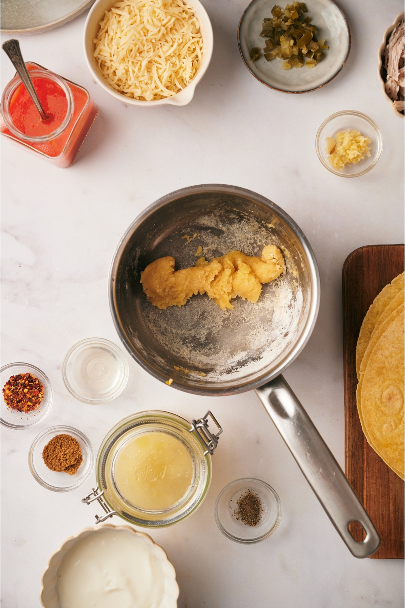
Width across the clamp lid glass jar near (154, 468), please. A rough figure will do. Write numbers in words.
four inches
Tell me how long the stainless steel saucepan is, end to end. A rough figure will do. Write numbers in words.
thirteen inches
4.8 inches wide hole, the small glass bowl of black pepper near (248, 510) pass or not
yep
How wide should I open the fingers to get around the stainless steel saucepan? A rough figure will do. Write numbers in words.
six inches
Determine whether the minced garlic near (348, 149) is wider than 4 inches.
nope
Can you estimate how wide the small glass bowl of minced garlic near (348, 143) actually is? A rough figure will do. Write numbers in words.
two inches
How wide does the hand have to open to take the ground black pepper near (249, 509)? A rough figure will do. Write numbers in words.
one inch
